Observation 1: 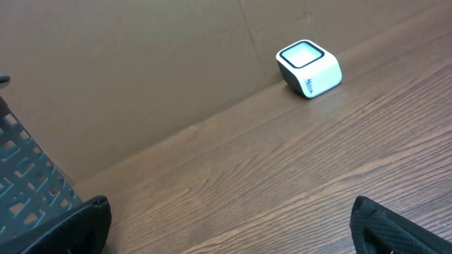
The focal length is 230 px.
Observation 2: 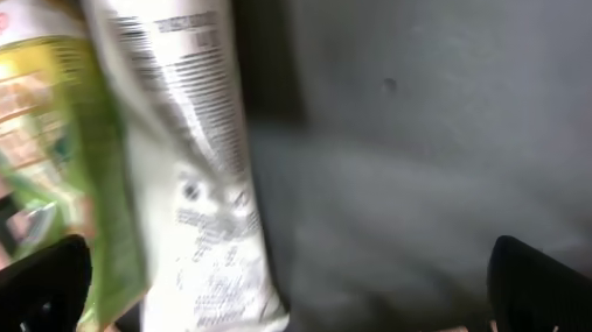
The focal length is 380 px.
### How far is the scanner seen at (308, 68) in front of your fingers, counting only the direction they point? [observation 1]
399 mm

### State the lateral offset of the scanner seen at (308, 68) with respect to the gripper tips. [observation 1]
right 166 mm

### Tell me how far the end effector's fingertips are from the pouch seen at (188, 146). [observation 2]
60 mm

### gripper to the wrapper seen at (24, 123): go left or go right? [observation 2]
left

